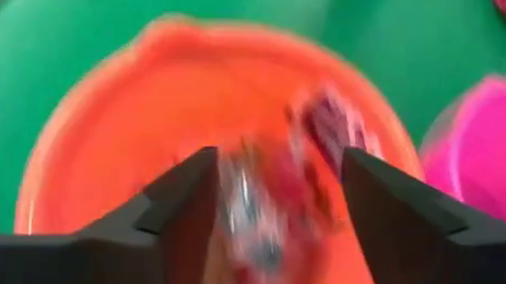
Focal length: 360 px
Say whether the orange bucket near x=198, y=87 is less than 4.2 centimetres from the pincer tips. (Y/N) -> N
